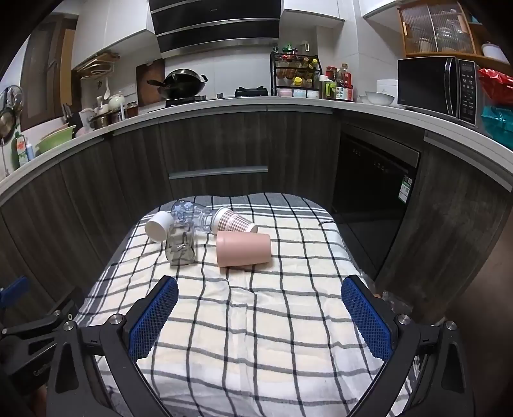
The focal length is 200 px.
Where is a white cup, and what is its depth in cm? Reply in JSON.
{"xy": [157, 226], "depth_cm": 44.0}
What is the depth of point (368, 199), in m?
0.750
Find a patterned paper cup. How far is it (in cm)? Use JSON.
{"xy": [227, 220], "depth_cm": 44.5}
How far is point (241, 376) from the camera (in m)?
0.213
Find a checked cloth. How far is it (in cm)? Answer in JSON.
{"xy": [268, 339], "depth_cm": 26.5}
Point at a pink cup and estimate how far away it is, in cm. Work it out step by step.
Pixel: (236, 248)
Edges: (216, 248), (270, 248)
Size in the image = 270 - 216 = 54 px
Real size: about 10.4 cm
Distance = focal length * real size / size in the image = 200 * 10.4 / 54 = 38.5 cm
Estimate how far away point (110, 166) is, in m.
0.935
